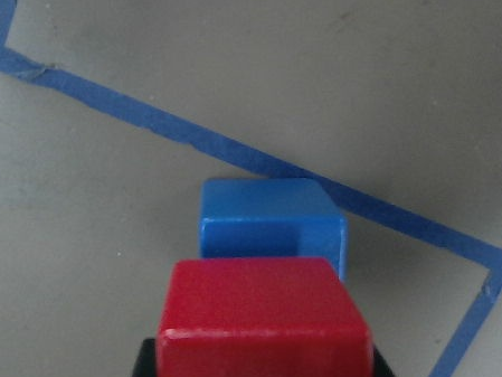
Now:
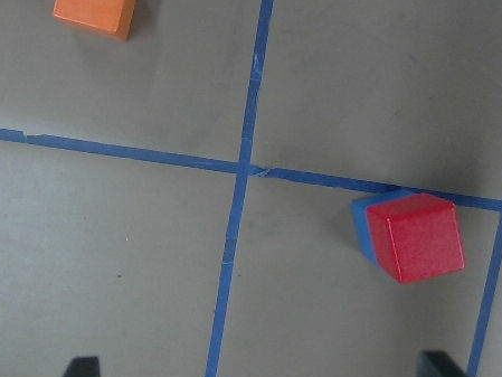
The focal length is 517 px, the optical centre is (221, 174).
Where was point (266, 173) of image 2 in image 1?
[36, 77]
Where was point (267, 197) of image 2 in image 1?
[31, 129]
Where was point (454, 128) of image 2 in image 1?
[454, 81]
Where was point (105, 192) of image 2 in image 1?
out of view
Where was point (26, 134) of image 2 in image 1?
out of view
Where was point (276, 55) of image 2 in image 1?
out of view
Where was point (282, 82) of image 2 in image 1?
out of view
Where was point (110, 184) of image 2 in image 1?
out of view
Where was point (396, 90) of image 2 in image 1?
out of view
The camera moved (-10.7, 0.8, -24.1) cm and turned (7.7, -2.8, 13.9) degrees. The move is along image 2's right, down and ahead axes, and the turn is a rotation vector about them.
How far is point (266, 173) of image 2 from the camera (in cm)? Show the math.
Match in image 1: (36, 77)
Lens distortion: small
Without the rotation = (36, 77) rotated by (-7.7, 2.8, -13.9) degrees = (57, 191)
Disparity in x = 57 - 266 = -209 px
Pixels from centre = 57 - 221 = -164 px
Depth = (focal length × move right - pixels from centre × move ahead) / disparity = (517 × (-10.7) - (-164) × (-24.1)) / (-209) = (-5531.9 - 3952.4) / (-209) = -9484.3 / (-209) = 45.4 cm
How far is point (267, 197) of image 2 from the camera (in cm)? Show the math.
Match in image 1: (31, 129)
Lens distortion: small
Without the rotation = (31, 129) rotated by (-7.7, 2.8, -13.9) degrees = (62, 241)
Disparity in x = 62 - 267 = -205 px
Pixels from centre = 62 - 221 = -159 px
Depth = (focal length × move right - pixels from centre × move ahead) / disparity = (517 × (-10.7) - (-159) × (-24.1)) / (-205) = (-5531.9 - 3831.9) / (-205) = -9363.8 / (-205) = 45.7 cm
